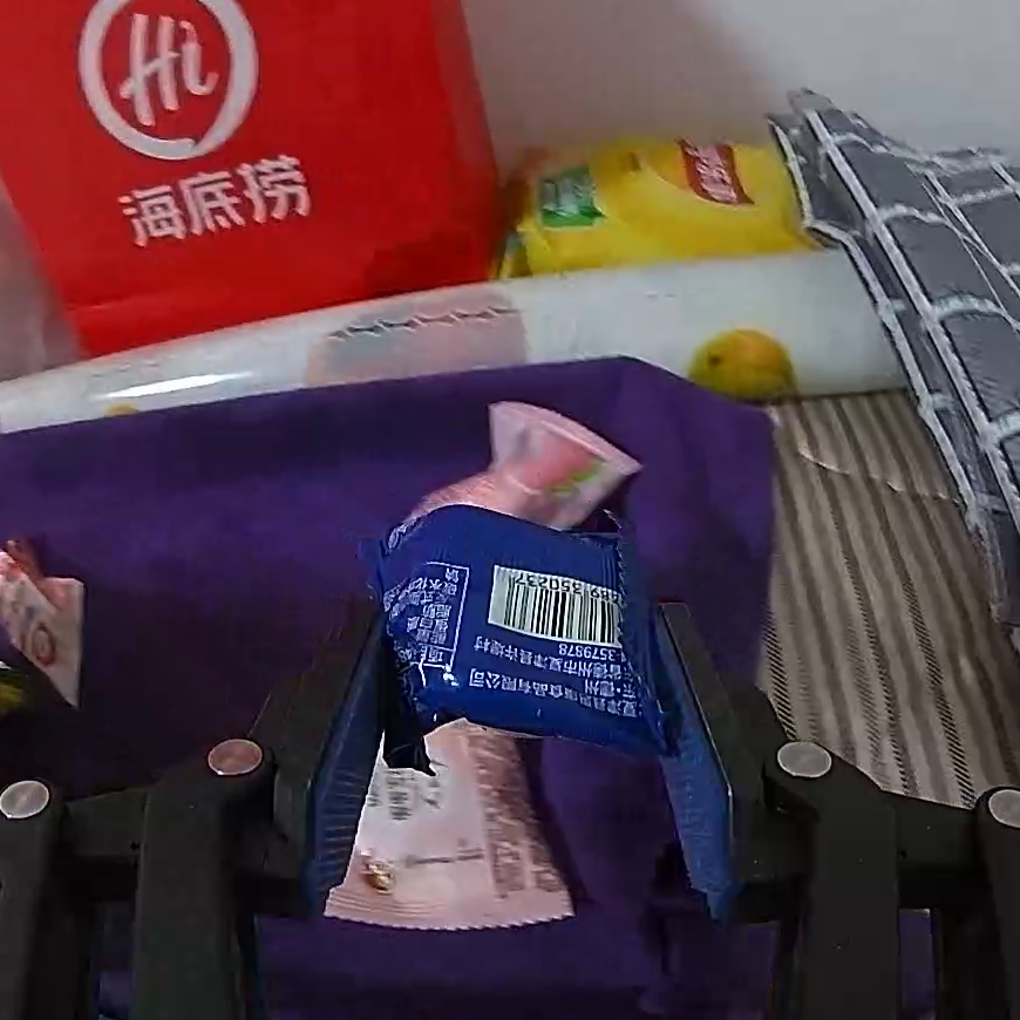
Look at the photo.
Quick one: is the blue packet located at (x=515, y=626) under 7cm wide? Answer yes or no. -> Yes.
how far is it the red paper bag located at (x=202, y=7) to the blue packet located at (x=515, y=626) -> 9.9in.
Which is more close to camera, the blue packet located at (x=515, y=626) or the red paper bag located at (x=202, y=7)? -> The blue packet.
